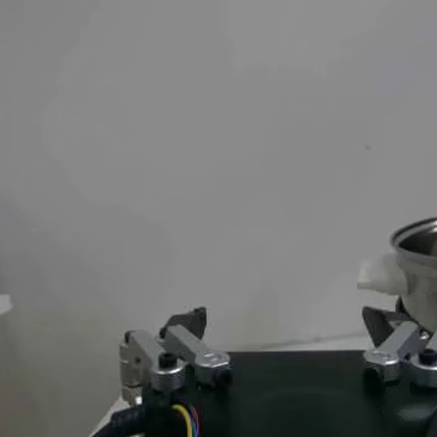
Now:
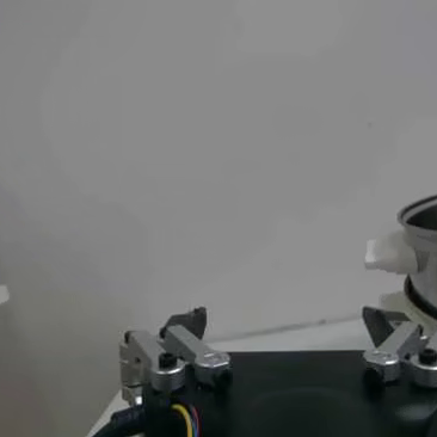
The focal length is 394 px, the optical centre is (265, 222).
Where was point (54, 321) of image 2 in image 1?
[52, 331]
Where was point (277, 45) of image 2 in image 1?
[280, 69]
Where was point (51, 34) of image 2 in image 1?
[63, 51]
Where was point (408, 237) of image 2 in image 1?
[400, 259]
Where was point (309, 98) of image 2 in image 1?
[310, 120]
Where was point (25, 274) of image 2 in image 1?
[26, 283]
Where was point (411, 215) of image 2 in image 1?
[403, 238]
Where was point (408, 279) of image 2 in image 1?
[400, 301]
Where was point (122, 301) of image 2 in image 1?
[120, 313]
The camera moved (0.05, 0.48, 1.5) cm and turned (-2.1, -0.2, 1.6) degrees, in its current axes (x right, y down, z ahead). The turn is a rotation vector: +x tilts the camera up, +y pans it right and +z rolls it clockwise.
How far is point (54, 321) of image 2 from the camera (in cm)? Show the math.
Match in image 1: (52, 331)
Lens distortion: small
Corrected for the turn = (52, 331) rotated by (2.1, 0.2, -1.6) degrees = (59, 321)
Parallax in x = 59 − 54 = 5 px, too small to triangulate
Depth ≈ 74.1 cm
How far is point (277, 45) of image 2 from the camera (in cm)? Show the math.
Match in image 1: (280, 69)
Lens distortion: small
Corrected for the turn = (280, 69) rotated by (2.1, 0.2, -1.6) degrees = (277, 52)
Parallax in y = 52 − 45 = 7 px, too small to triangulate
Depth ≈ 62.8 cm
